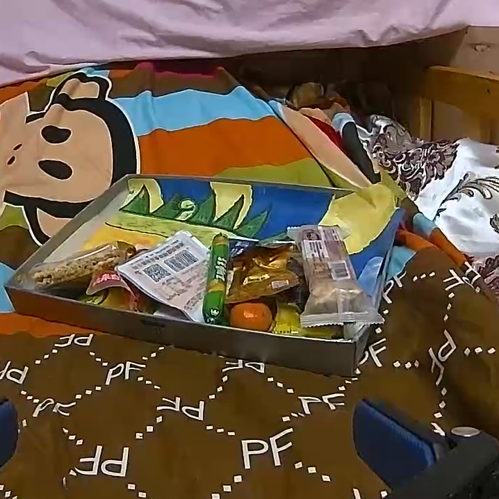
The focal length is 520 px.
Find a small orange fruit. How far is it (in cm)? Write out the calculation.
Position in the image: (249, 315)
Edge pixels: (229, 316), (272, 316)
Size in the image = 272 - 229 = 43 px
Real size ≈ 3.4 cm
Distance from the camera = focal length * real size / size in the image = 520 * 3.4 / 43 = 41.1 cm
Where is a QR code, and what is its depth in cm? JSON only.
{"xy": [177, 265], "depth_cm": 49.0}
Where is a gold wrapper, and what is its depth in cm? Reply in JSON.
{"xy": [260, 273], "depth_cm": 44.5}
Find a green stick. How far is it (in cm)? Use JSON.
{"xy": [216, 276], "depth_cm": 44.5}
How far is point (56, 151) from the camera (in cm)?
68.7
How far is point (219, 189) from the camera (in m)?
0.612
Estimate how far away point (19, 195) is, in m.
0.638
